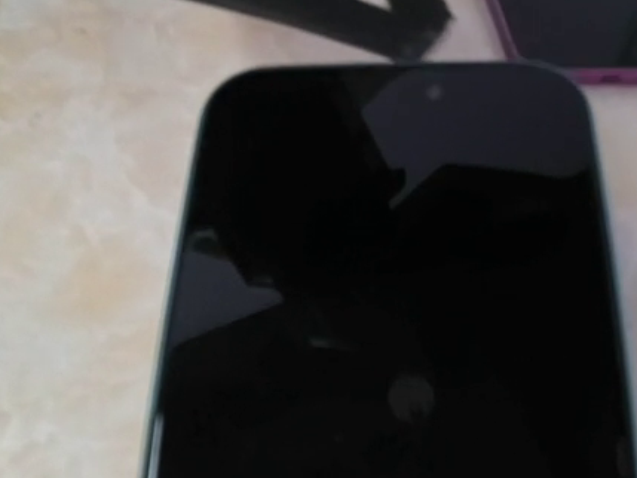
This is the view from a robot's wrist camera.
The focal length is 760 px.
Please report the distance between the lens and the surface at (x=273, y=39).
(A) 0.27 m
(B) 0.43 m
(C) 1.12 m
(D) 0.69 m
(A) 0.27 m

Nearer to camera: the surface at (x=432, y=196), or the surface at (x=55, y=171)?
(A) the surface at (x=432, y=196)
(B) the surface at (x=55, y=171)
(A) the surface at (x=432, y=196)

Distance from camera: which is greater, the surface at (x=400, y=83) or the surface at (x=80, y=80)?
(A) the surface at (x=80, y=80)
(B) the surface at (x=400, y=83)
(A) the surface at (x=80, y=80)

